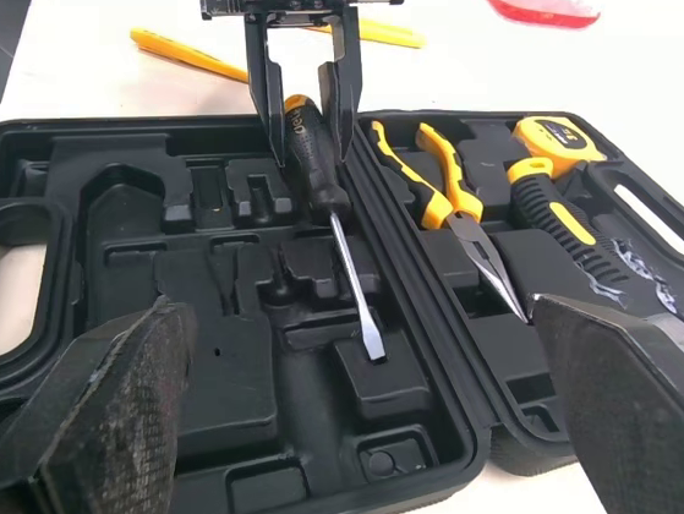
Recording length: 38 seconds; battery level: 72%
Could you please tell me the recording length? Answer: 38 seconds
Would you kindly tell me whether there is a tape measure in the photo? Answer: Yes, there is a tape measure in the photo.
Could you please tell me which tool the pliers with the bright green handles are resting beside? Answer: The pliers' handles are yellow and black, not green.
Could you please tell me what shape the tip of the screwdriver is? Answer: The screwdriver's tip is flat, like a blade.
Checking: how far is the black-and-orange screwdriver @ (308, 151) from my camera right now, in inches? Round it. Answer: 10
